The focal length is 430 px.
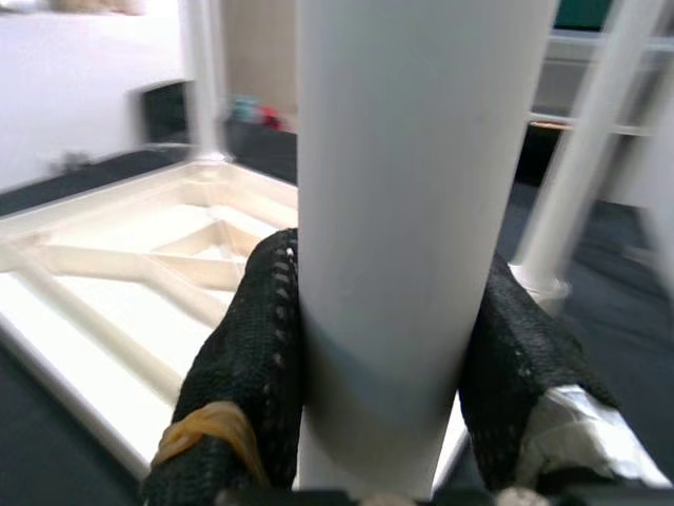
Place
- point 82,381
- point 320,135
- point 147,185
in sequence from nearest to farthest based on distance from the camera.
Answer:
point 320,135 < point 82,381 < point 147,185

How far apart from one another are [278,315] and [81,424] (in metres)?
0.321

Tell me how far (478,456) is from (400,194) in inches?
1.83

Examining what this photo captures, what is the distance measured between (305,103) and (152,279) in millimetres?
412

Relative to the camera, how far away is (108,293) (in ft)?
1.362

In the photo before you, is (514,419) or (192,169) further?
(192,169)

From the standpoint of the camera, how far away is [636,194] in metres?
0.763

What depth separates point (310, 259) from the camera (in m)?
0.065

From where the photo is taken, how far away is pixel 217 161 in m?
0.595

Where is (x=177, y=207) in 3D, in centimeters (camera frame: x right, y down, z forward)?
(-21.1, -5.4, 56.9)

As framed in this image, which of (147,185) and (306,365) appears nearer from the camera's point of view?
(306,365)

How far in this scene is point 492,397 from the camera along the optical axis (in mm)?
66

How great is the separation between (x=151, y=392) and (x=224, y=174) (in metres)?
0.361

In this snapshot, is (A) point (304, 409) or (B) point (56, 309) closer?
(A) point (304, 409)

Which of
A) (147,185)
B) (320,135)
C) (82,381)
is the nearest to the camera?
(320,135)

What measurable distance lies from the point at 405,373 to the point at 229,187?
1.879ft

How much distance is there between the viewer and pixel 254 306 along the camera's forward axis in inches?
2.65

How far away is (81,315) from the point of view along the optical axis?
0.375 meters

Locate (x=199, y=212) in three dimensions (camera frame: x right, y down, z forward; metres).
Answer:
(-0.185, -0.048, 0.578)

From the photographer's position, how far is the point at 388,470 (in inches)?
3.07

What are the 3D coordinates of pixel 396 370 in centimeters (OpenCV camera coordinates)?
(0.9, 1.9, 6.6)

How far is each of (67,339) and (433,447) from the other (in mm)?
366

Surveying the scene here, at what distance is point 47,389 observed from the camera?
32.8 centimetres
